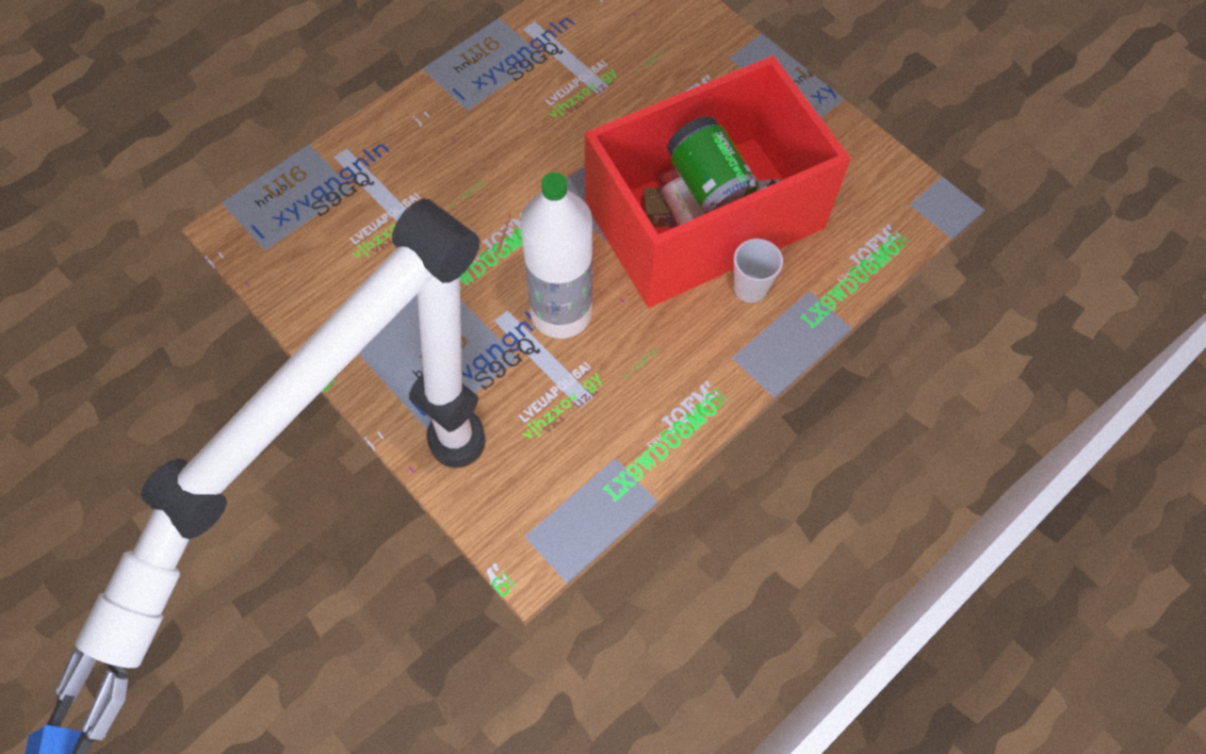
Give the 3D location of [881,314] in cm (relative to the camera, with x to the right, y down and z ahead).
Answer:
(58.4, -13.2, 218.7)

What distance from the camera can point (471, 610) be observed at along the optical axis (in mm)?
1919

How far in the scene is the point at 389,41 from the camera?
2.484 m

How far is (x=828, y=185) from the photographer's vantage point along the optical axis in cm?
143.5

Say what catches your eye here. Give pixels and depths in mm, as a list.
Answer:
- cup [757,266]: 1495 mm
- jar [710,164]: 1388 mm

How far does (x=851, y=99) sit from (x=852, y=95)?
0.012 metres

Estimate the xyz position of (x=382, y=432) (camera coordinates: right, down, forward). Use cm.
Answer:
(-29.9, 7.5, 140.9)

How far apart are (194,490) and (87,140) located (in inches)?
64.19

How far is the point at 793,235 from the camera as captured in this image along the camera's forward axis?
4.986 feet

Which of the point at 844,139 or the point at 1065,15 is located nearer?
the point at 844,139

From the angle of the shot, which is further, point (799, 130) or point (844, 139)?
point (844, 139)

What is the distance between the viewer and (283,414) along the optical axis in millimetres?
1040

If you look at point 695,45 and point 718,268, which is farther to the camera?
point 695,45

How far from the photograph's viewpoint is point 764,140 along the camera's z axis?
1.589 metres

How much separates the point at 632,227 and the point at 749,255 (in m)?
0.188

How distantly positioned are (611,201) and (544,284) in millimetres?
176

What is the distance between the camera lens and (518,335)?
1.473m

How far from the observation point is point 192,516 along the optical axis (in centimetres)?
105.7
